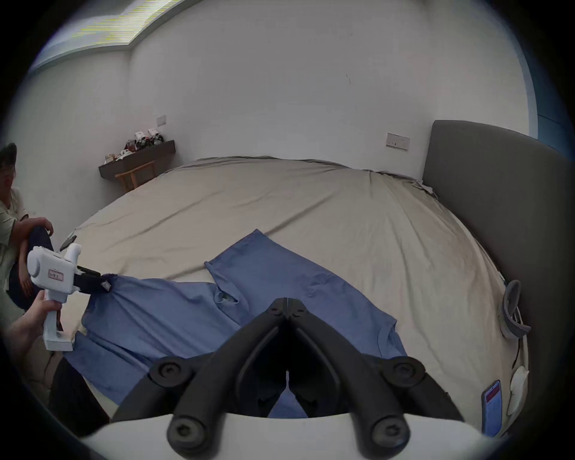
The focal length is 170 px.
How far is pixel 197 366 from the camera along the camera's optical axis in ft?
0.16

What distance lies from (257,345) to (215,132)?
60.98 inches

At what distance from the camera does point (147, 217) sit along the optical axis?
50.9 cm

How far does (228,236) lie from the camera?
43.0 centimetres

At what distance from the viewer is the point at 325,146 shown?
3.526ft

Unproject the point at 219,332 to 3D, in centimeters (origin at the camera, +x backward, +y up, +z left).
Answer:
(-22.8, -16.3, 10.8)

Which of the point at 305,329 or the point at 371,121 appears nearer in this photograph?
the point at 305,329

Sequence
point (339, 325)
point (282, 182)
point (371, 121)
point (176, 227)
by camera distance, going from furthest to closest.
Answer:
point (371, 121), point (282, 182), point (176, 227), point (339, 325)

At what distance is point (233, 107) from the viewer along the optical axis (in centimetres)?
104.1

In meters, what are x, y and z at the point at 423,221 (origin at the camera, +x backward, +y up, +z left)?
(-0.511, 0.033, -0.513)

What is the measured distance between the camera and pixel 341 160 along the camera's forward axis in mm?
1100

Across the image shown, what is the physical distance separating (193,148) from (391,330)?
1.80 metres

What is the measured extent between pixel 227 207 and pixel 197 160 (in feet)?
3.60

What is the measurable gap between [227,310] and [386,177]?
1130 millimetres

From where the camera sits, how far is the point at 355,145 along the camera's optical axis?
3.307 feet

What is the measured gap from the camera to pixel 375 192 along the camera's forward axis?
0.71 m

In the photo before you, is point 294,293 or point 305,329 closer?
point 305,329

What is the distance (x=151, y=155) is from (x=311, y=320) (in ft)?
5.70

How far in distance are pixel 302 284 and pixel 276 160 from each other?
1046 mm

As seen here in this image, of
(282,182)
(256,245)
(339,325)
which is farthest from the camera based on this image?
(282,182)

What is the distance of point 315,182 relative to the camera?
30.07 inches

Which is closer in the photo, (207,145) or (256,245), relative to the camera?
(256,245)

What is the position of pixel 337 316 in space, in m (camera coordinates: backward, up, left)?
(-0.254, -0.144, -0.083)
